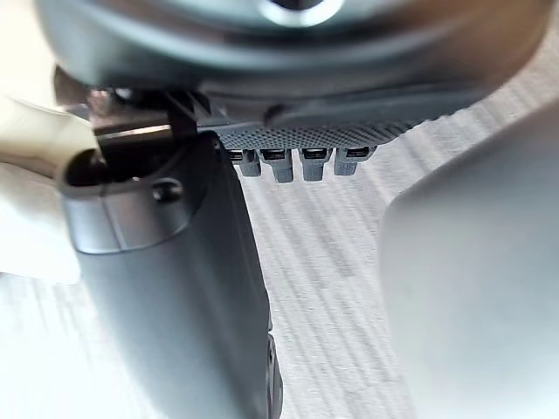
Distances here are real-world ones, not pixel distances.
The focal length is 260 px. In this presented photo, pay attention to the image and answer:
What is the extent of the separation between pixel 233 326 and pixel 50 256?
39.31 inches

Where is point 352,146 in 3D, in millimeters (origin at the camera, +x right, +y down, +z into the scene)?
(24, -24, 96)

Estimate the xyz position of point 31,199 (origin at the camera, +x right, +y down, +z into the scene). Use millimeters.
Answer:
(-663, -37, 681)

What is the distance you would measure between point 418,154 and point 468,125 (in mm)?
104

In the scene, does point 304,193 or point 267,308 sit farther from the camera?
point 304,193

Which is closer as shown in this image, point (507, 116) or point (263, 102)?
point (263, 102)

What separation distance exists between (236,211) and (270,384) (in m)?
0.06

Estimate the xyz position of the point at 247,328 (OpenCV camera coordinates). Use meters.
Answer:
(-0.010, 0.030, 0.069)

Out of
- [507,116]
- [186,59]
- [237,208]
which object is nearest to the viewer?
[186,59]

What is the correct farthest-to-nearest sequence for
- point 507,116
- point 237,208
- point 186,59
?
point 507,116, point 237,208, point 186,59

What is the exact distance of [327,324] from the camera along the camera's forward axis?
2.001ft

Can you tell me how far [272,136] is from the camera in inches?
3.04

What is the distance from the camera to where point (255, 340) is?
0.240 feet

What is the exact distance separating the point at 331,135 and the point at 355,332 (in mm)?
594

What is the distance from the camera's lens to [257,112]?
0.206 ft

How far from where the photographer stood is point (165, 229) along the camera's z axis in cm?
4.5

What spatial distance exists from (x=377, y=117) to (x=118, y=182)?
6.0 cm

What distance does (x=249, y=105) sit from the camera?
0.06 meters

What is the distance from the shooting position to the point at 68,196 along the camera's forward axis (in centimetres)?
4.2

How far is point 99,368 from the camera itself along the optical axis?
35.47 inches

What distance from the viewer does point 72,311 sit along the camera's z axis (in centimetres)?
96.4

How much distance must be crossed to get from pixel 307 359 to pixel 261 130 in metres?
0.66

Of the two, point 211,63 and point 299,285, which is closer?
point 211,63
